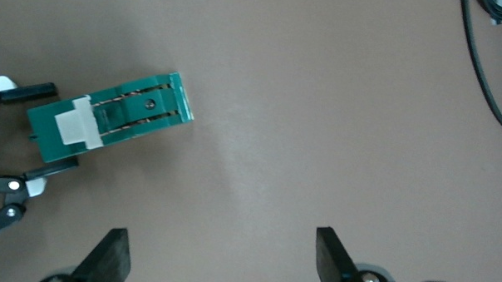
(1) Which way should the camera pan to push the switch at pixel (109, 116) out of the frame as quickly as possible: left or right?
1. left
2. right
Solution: 2. right
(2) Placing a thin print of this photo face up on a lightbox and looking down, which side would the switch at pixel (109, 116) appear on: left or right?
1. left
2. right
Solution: 1. left
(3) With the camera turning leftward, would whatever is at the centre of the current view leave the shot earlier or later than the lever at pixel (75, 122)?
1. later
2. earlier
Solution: 2. earlier
